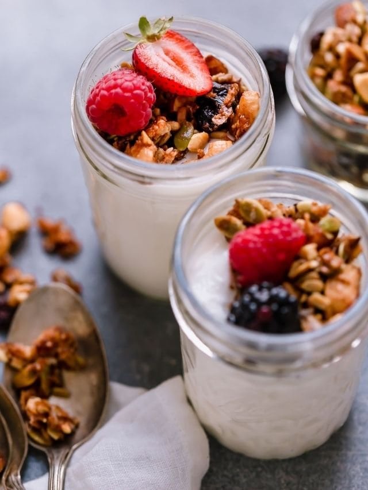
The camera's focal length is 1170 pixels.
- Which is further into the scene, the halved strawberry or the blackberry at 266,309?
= halved strawberry
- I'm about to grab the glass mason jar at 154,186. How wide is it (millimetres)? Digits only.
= 60
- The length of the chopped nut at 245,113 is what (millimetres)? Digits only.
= 19
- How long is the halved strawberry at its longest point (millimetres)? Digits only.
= 36
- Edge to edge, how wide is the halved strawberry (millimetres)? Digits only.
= 21
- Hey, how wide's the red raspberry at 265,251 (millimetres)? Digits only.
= 21
